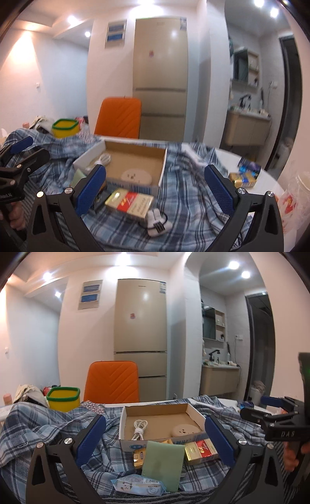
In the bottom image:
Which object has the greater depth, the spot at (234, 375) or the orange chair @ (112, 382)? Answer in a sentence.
My answer is the spot at (234, 375).
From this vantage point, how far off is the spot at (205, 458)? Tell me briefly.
Approximately 0.197 meters.
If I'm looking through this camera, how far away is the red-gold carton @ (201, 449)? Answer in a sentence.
I'd say 0.219 meters.
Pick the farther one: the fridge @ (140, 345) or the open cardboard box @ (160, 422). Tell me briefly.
The fridge, I'd say.
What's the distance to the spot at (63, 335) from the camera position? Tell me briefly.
Looks like 1.261 meters.
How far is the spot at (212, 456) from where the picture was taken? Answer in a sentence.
It's roughly 0.198 meters from the lens.
